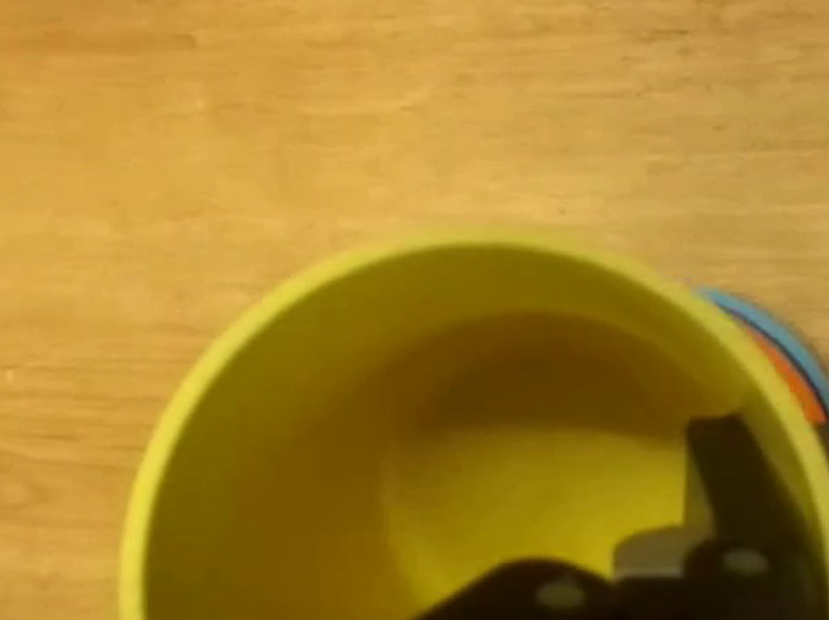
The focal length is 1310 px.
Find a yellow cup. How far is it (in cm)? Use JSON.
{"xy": [419, 432], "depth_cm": 21.4}
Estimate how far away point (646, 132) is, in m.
0.32
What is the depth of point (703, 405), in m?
0.20
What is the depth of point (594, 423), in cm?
21.6
